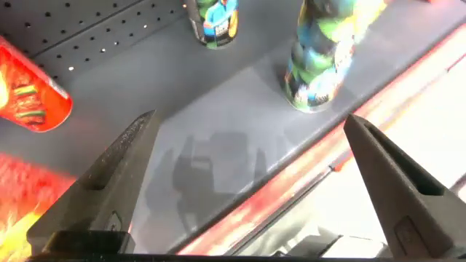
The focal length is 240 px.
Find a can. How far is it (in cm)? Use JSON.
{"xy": [212, 13], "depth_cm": 30.5}
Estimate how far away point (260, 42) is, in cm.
37.0
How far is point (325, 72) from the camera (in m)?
0.244
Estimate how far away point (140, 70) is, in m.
0.351
